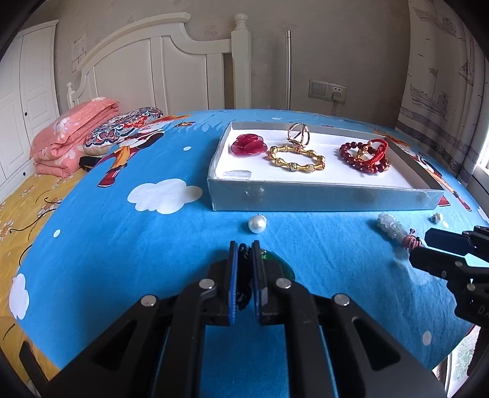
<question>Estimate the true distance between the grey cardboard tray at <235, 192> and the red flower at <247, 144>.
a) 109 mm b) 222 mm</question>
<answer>a</answer>
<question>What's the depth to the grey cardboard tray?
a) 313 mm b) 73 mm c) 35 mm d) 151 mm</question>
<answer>d</answer>
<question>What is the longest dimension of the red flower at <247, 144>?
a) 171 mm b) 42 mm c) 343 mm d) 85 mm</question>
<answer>b</answer>
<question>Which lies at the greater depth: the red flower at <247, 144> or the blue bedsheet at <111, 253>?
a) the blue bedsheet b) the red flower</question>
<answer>b</answer>
